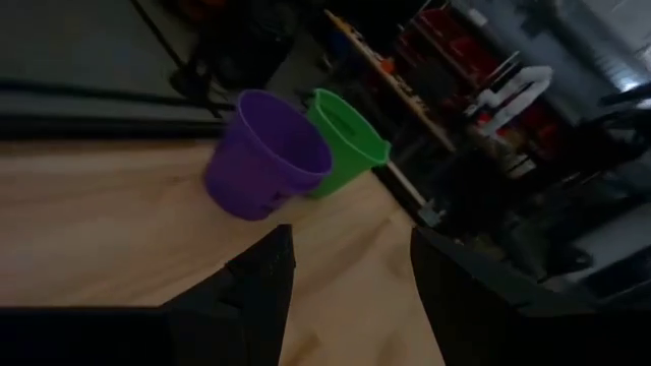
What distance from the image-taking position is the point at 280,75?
3.380 metres

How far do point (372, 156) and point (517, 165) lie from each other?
234.1 centimetres

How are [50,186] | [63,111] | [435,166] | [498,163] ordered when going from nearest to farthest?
[50,186] → [63,111] → [498,163] → [435,166]

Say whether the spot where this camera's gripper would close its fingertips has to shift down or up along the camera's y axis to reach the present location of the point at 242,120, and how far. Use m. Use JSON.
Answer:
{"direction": "up", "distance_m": 0.089}

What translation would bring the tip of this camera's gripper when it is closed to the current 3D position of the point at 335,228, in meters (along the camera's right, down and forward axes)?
(0.003, 0.053, 0.452)

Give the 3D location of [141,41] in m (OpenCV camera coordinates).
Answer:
(-1.191, -0.928, 2.090)

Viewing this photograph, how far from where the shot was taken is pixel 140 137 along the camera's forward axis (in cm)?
40.1

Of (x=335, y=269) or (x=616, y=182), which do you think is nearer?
(x=335, y=269)

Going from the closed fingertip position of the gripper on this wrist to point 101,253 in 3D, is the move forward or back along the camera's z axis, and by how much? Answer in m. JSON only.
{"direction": "forward", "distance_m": 0.172}

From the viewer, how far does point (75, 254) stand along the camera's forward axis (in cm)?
26.9

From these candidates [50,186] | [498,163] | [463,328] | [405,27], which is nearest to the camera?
[463,328]

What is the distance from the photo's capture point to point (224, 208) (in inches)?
16.28

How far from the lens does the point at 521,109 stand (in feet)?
7.755

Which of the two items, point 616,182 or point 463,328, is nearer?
point 463,328

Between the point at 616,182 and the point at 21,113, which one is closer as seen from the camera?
the point at 21,113

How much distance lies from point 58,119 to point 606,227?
18.212 ft

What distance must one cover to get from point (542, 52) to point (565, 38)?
0.250m

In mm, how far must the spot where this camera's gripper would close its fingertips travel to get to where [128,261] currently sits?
269

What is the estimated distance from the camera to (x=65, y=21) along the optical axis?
172.2 cm

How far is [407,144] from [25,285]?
3169 millimetres

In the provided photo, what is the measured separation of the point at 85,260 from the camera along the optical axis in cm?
27.0

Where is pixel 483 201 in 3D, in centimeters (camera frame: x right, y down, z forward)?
(34.9, 3.6, 73.3)

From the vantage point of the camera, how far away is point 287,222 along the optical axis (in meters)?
0.487

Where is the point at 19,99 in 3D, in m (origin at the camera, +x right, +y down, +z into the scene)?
(-1.193, -0.336, 1.263)

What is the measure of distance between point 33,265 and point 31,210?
5.1 cm

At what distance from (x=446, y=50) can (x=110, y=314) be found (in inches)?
171.07

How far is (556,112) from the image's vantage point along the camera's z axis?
3993 mm
